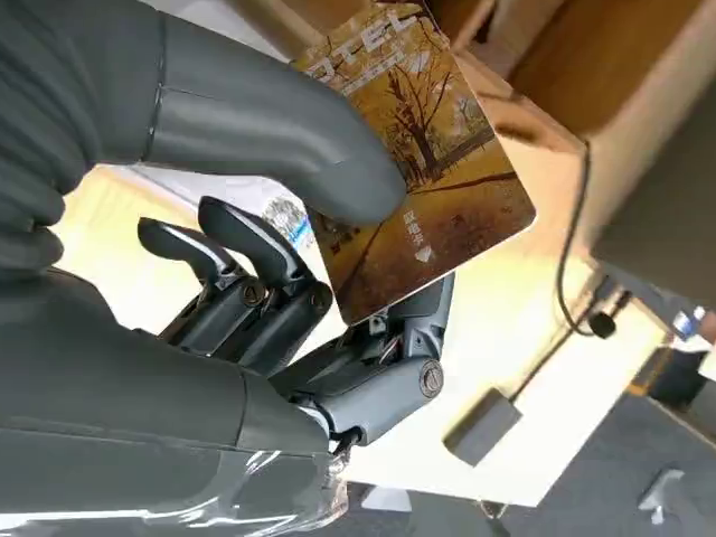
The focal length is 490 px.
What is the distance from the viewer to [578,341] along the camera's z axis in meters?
0.465

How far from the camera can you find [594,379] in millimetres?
512

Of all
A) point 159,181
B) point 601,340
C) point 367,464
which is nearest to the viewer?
point 159,181

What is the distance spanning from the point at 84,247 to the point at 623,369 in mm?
541

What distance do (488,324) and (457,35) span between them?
0.905 feet

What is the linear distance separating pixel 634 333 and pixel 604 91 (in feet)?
1.398

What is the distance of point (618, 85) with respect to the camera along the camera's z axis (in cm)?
16.5

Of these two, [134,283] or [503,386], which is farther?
[503,386]

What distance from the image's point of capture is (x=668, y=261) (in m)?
0.324

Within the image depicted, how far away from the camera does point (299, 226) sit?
0.874ft

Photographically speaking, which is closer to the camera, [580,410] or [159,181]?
[159,181]

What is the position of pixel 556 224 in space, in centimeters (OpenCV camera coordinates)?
(15.9, -3.5, 37.5)

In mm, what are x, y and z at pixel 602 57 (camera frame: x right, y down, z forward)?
(93, -81, 177)

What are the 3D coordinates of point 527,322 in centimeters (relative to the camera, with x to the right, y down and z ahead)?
(14.9, 4.8, 41.5)

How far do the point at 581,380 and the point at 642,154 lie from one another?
24.6 cm

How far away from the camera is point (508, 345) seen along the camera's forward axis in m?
0.416

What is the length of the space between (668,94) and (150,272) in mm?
394

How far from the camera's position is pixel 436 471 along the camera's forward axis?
1.465 ft

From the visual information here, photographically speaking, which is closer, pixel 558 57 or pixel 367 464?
pixel 558 57

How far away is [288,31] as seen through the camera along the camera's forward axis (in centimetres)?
22.3

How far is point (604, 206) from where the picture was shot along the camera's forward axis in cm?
39.1

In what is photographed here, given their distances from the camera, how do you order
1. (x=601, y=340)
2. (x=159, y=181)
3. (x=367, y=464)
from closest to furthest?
(x=159, y=181) → (x=367, y=464) → (x=601, y=340)

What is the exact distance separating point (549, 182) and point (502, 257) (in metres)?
0.066
